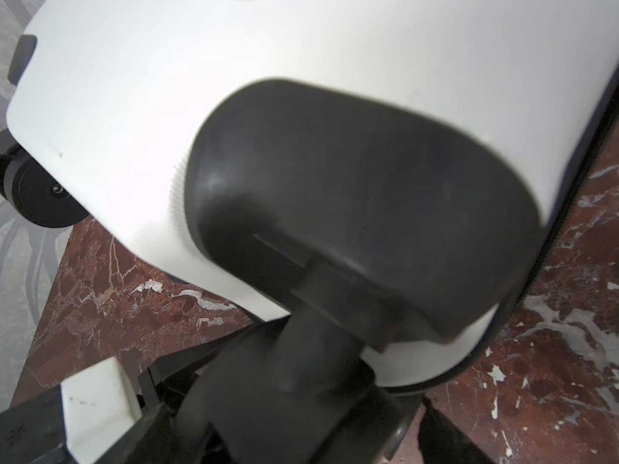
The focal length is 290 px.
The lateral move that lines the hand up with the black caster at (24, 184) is 18.4 centimeters to the left.
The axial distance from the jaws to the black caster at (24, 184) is 14.6 centimeters.
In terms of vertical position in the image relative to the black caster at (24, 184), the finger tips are further down.
